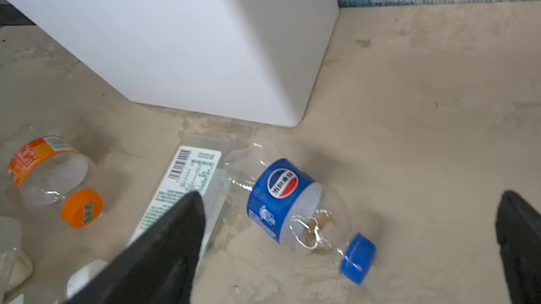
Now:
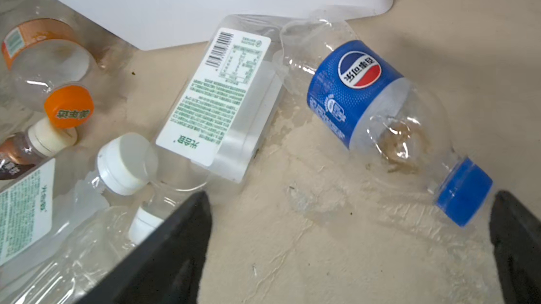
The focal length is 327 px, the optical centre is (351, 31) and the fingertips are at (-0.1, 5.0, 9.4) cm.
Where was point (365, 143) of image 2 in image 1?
[290, 237]
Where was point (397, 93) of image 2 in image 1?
[311, 195]
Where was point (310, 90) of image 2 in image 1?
[249, 203]
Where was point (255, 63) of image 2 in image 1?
[209, 173]
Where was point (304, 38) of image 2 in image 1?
[242, 163]
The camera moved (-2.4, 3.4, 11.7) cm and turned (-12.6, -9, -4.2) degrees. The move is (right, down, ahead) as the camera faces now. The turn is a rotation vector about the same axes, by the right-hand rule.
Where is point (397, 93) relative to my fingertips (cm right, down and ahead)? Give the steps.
Match in image 1: (311, 195)
Lens distortion: small
Corrected for the turn = (311, 195) rotated by (12.6, 9, 4.2) degrees = (355, 111)
Shift in x = 355 - 397 = -42 px
Pixels from centre = 355 - 351 = 4 px
Depth = (focal length * move right - pixels from centre * move ahead) / shift = (327 * (-2.4) - 4 * 11.7) / (-42) = (-784.8 - 46.8) / (-42) = -831.6 / (-42) = 19.8 cm
Right of the camera: about 2.8 cm
Down from the camera: about 3.5 cm
From the fingertips = (right, down, depth) - fingertips = (2.8, 3.5, 19.8) - (-0.1, 5.0, 9.4) = (2.9, -1.5, 10.4) cm
Between the fingers? no
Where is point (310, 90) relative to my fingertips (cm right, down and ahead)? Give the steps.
Match in image 1: (249, 203)
Lens distortion: small, but non-square pixels can throw off triangulation
Depth: about 21.0 cm
Right of the camera: about -2.6 cm
Down from the camera: about 3.6 cm
From the fingertips = (right, down, depth) - fingertips = (-2.6, 3.6, 21.0) - (-0.1, 5.0, 9.4) = (-2.5, -1.4, 11.6) cm
Between the fingers? no
